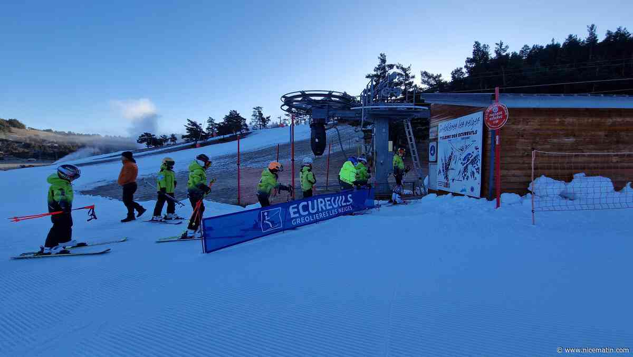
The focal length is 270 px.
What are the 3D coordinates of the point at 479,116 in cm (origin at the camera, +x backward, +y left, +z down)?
(-848, -511, -195)

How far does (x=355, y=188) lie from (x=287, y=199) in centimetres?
408

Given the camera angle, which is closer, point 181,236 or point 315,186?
point 181,236

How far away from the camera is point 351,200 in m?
7.86

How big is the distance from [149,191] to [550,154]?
699 inches

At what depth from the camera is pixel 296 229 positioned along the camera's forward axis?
6.21 meters

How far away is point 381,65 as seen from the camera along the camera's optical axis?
110 feet

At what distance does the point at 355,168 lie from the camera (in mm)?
8734

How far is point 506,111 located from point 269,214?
20.6 ft

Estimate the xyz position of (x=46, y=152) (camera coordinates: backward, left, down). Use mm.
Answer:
(-42344, 42328, -4096)

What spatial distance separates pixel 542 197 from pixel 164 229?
10416mm

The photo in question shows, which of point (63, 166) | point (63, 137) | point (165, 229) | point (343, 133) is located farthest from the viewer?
point (63, 137)

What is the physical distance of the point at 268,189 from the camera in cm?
747

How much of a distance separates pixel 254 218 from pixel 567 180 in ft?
30.6

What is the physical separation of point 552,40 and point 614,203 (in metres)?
60.9

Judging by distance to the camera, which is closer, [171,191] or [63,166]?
[63,166]

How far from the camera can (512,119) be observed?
8289 millimetres

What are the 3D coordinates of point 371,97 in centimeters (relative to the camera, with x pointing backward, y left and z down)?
(-1127, -230, -338)

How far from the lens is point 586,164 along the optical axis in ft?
27.1

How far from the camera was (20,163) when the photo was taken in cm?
3172

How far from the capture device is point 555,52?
1682 inches

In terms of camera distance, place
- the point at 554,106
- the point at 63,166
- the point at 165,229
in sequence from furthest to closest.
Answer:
the point at 554,106, the point at 165,229, the point at 63,166

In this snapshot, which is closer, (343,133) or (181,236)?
(181,236)
